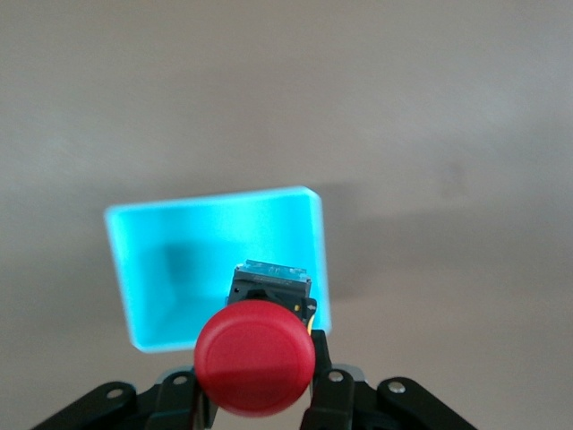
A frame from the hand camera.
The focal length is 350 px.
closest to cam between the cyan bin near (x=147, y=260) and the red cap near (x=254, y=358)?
red cap
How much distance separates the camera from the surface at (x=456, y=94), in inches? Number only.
11.5
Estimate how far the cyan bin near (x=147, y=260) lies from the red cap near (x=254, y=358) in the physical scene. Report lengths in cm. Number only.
20.2
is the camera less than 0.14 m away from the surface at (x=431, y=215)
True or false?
False
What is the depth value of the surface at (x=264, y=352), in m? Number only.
0.109
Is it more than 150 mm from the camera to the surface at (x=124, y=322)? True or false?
True
